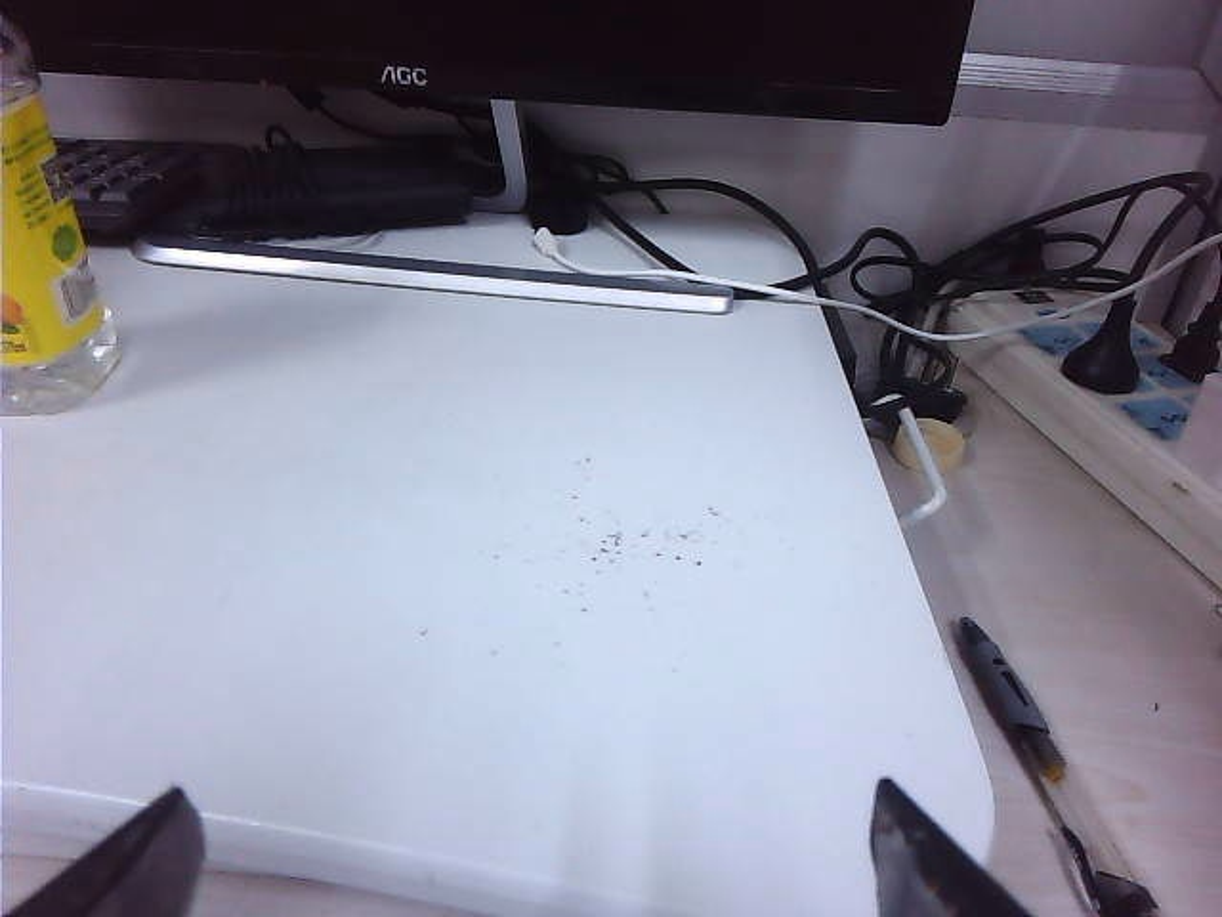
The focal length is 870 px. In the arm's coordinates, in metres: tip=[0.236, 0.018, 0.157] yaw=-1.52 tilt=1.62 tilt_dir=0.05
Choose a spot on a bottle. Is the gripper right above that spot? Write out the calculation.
Bottle: at (42, 237)
Spot straight below the gripper: below the image
Gap right in the image ≈ -0.197 m
Gap up in the image ≈ 0.233 m
Image right, in the arm's axes = (cos(yaw), sin(yaw)) = (cos(-1.52), sin(-1.52)) = (0.051, -0.999)
Image up, in the arm's axes = (-sin(yaw), cos(yaw)) = (0.999, 0.051)
Move = gap right * image right + gap up * image up = -0.197 * (0.051, -0.999) + 0.233 * (0.999, 0.051) = (0.223, 0.209) m
Goal = tip + move = (0.236, 0.018) + (0.223, 0.209) = (0.459, 0.227) m
Distance to move = sqrt(0.223^2 + 0.209^2) = 0.306 m
Lined up (within 0.02 m)? 0.306 >= 0.02, so no
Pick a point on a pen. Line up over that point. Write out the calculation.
Pen: at (1022, 726)
Spot straight below the gripper: below the image
Gap right in the image ≈ 0.145 m
Gap up in the image ≈ 0.145 m
Image right, in the arm's axes = (cos(yaw), sin(yaw)) = (cos(-1.52), sin(-1.52)) = (0.051, -0.999)
Image up, in the arm's axes = (-sin(yaw), cos(yaw)) = (0.999, 0.051)
Move = gap right * image right + gap up * image up = 0.145 * (0.051, -0.999) + 0.145 * (0.999, 0.051) = (0.152, -0.137) m
Goal = tip + move = (0.236, 0.018) + (0.152, -0.137) = (0.388, -0.119) m
Distance to move = sqrt(0.152^2 + (-0.137)^2) = 0.205 m
Lined up before moving (within 0.02 m)? 0.205 >= 0.02, so no
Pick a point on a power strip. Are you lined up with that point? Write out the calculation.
Power strip: at (1100, 425)
Spot straight below the gripper: below the image
Gap right in the image ≈ 0.238 m
Gap up in the image ≈ 0.310 m
Image right, in the arm's axes = (cos(yaw), sin(yaw)) = (cos(-1.52), sin(-1.52)) = (0.051, -0.999)
Image up, in the arm's axes = (-sin(yaw), cos(yaw)) = (0.999, 0.051)
Move = gap right * image right + gap up * image up = 0.238 * (0.051, -0.999) + 0.310 * (0.999, 0.051) = (0.322, -0.222) m
Goal = tip + move = (0.236, 0.018) + (0.322, -0.222) = (0.558, -0.204) m
Distance to move = sqrt(0.322^2 + (-0.222)^2) = 0.391 m
Lined up (within 0.02 m)? 0.391 >= 0.02, so no
